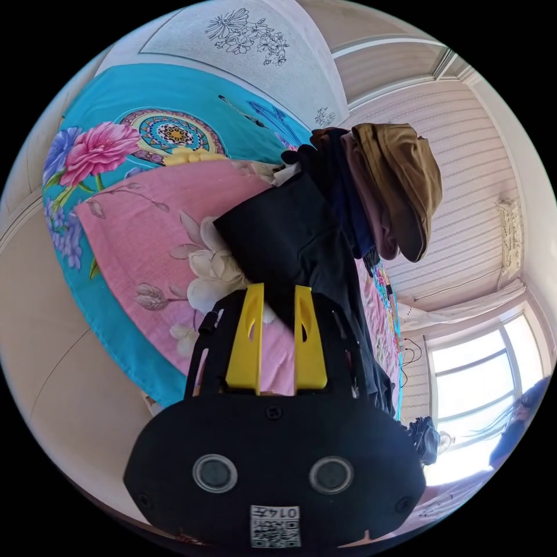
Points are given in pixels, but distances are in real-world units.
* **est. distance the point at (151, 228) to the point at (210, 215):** 6.9 centimeters
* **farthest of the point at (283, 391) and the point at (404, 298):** the point at (404, 298)
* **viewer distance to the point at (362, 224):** 29.1 centimeters
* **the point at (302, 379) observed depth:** 6.3 centimeters
